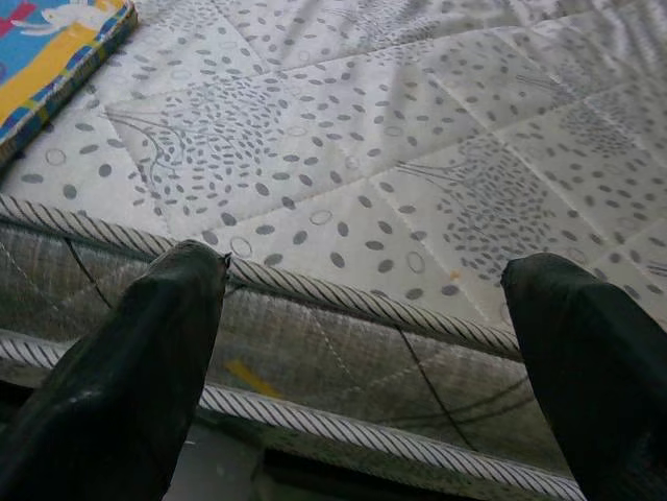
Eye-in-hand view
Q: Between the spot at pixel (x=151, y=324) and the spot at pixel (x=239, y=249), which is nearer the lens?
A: the spot at pixel (x=151, y=324)
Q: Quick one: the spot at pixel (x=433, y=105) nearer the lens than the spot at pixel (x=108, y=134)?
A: no
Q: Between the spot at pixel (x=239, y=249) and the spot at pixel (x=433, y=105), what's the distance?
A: about 0.165 m
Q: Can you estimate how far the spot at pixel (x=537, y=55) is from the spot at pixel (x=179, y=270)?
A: about 0.358 m
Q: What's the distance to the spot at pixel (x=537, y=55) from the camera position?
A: about 0.340 m
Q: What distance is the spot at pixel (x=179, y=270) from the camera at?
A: about 0.081 m
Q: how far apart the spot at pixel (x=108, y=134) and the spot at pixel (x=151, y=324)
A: about 0.181 m
